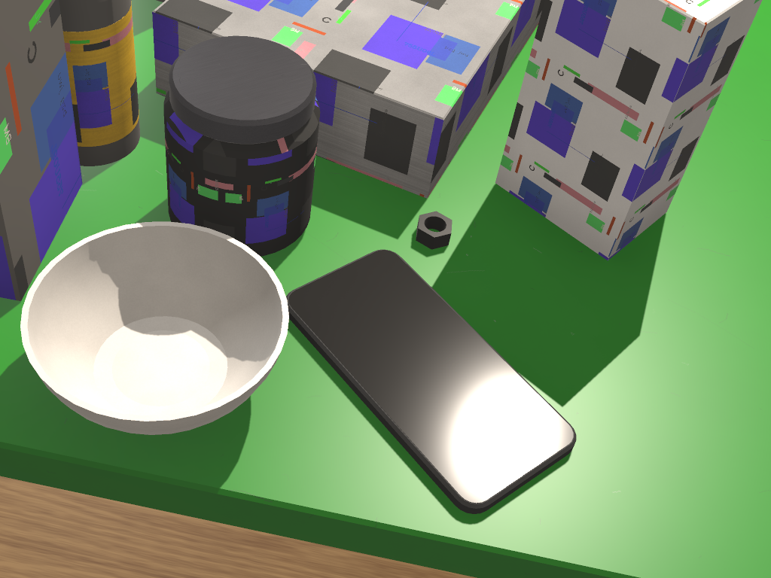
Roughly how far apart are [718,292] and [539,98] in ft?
0.51

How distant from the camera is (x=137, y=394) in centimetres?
48.9

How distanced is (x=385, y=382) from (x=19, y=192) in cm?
20.1

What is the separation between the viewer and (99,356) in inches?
19.71

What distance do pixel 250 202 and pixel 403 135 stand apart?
4.39 inches

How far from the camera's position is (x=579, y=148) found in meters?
0.57

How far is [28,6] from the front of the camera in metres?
0.46

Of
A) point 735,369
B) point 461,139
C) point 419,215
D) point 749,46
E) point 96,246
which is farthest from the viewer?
point 749,46

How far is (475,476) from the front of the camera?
1.564ft

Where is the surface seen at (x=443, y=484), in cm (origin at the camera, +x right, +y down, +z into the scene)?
(2.7, 9.1, 47.4)

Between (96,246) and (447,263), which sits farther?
(447,263)

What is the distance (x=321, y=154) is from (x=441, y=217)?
0.09 metres

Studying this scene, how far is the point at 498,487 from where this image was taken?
47.4 cm

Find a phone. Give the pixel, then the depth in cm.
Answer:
(431,379), 51.2 cm

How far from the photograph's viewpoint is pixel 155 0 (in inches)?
28.33

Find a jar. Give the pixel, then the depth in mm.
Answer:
(242,141), 498 mm

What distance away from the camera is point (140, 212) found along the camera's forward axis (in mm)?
577

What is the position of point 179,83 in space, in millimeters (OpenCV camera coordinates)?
(-102, -102, 504)

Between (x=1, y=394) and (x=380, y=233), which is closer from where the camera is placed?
(x=1, y=394)
